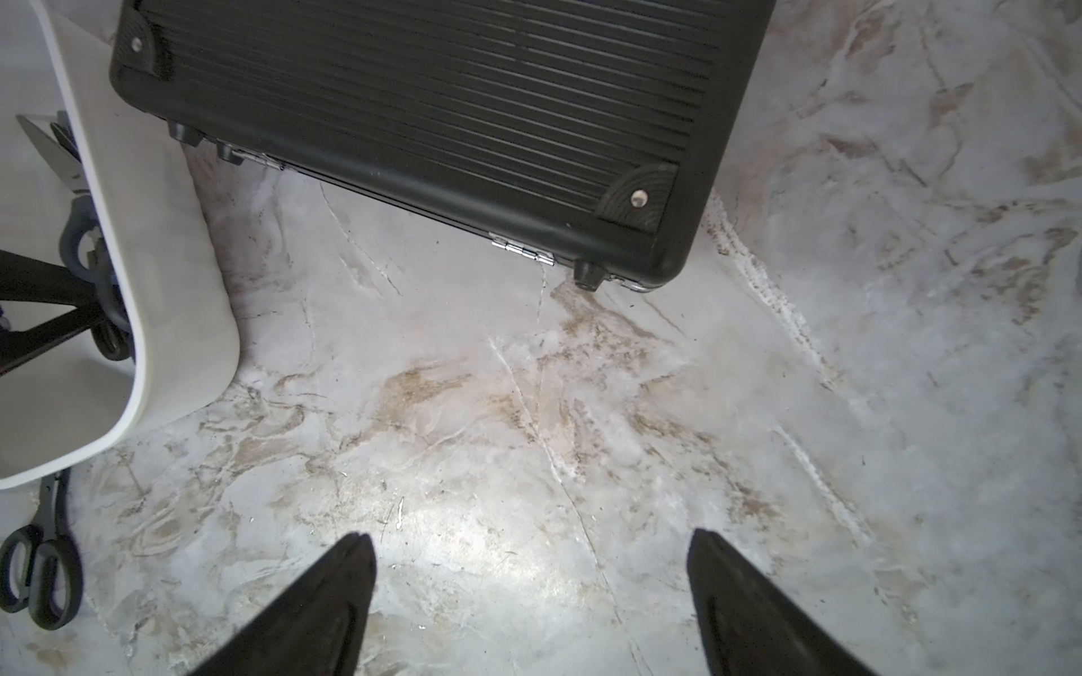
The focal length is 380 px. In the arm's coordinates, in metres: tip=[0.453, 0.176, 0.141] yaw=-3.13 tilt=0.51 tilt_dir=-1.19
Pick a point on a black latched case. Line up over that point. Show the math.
Black latched case: at (539, 120)
Where the gripper would land: (578, 434)
Offset right in the image ~ -0.010 m
Offset up in the image ~ 0.132 m
Image right, in the arm's axes = (cos(yaw), sin(yaw)) = (cos(-3.13), sin(-3.13)) = (-1.000, -0.012)
Image up, in the arm's axes = (-sin(yaw), cos(yaw)) = (0.012, -1.000)
Move = offset right * image right + offset up * image up = -0.010 * (-1.000, -0.012) + 0.132 * (0.012, -1.000) = (0.012, -0.132) m
Target = tip + move = (0.453, 0.176) + (0.012, -0.132) = (0.465, 0.044) m
Distance to move = sqrt(0.012**2 + (-0.132)**2) = 0.133 m
Lined up to begin with (within 0.02 m)? 0.133 >= 0.02, so no
